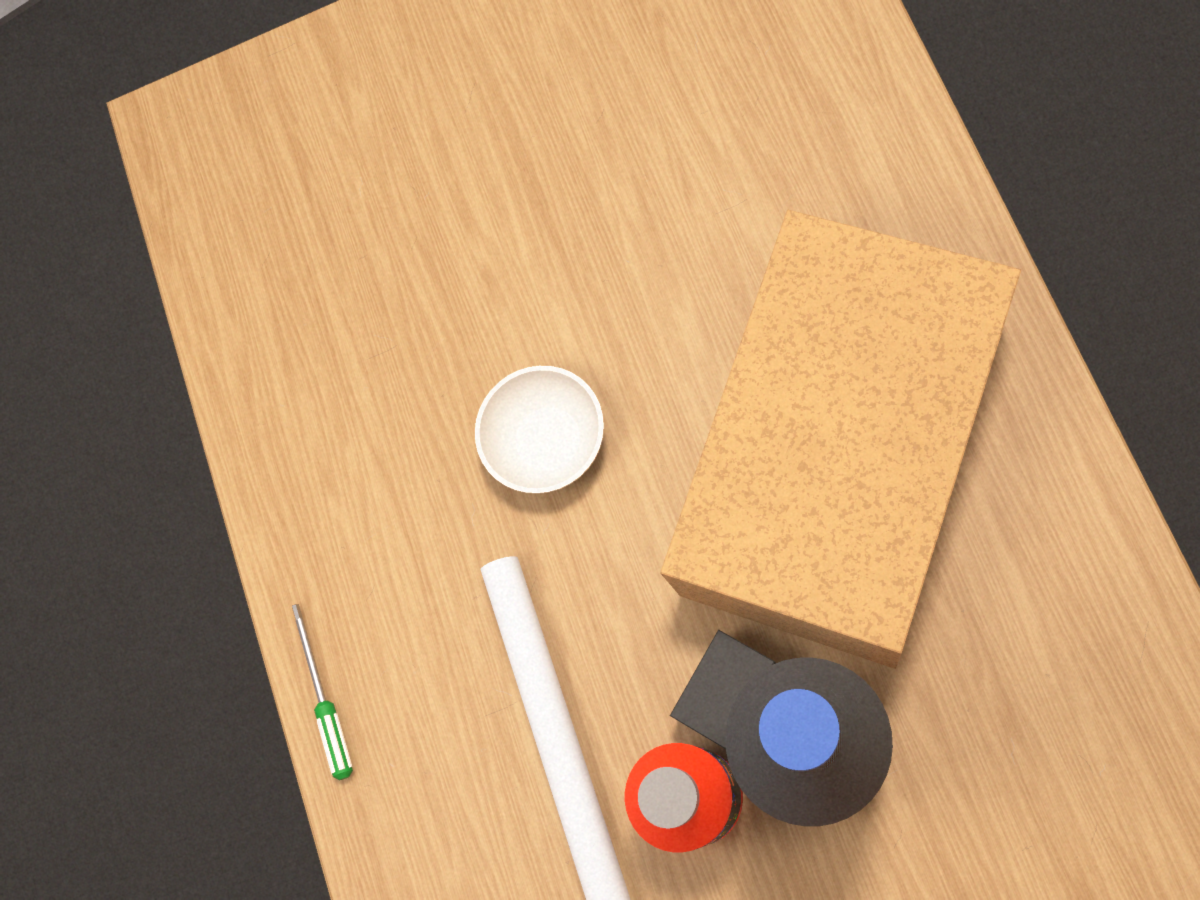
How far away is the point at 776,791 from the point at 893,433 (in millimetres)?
234

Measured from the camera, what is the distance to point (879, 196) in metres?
0.870

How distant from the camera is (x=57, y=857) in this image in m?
1.778

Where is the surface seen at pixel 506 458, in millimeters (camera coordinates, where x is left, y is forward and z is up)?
(60, 861, -5)

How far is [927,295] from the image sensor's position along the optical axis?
2.465 feet

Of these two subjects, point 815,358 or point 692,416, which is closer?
point 815,358

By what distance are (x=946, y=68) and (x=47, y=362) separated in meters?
1.350

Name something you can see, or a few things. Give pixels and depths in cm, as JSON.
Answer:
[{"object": "bottle", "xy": [682, 797], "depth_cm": 67.3}]

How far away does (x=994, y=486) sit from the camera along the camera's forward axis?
81.1 centimetres

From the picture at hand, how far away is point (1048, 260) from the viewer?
1.736 meters

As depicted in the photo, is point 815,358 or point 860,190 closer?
point 815,358

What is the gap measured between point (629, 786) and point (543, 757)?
0.323 ft

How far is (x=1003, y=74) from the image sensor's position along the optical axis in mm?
1810

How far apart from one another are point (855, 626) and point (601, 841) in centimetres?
20.1

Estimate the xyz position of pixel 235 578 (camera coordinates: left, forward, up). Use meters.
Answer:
(0.498, 1.830, -0.176)

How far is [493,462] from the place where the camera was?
849 mm

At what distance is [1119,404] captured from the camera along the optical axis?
5.496 feet

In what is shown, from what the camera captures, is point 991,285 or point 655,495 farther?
point 655,495
